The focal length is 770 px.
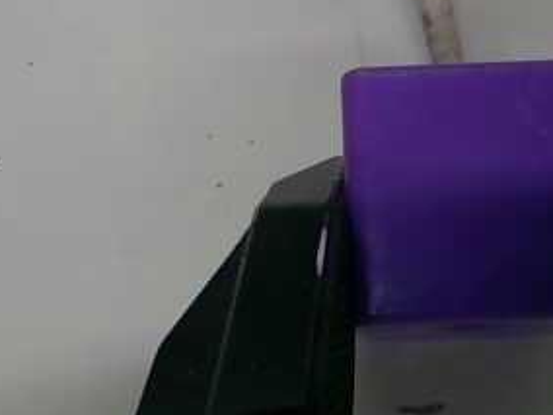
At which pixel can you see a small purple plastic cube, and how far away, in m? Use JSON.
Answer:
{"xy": [472, 188], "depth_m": 0.077}

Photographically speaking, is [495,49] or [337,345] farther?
[495,49]

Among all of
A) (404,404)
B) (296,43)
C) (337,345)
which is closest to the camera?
(337,345)

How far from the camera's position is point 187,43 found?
0.383 ft

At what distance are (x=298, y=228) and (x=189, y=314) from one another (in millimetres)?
13

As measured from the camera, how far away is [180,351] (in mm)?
67

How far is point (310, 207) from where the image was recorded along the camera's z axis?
7.6cm

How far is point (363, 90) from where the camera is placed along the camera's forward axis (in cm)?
8.1

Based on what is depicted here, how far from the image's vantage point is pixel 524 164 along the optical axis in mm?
77

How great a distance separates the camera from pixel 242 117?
0.369 feet

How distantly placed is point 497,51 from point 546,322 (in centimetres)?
4.7

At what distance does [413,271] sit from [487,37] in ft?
0.157

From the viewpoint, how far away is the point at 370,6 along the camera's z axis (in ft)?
0.371

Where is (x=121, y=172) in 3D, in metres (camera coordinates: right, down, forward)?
(-0.022, -0.005, 0.113)

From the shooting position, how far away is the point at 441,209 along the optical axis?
0.078 metres

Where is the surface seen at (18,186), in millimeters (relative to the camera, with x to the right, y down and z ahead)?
(-36, -3, 115)

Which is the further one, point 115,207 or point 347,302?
point 115,207

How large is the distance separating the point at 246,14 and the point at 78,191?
0.035 metres
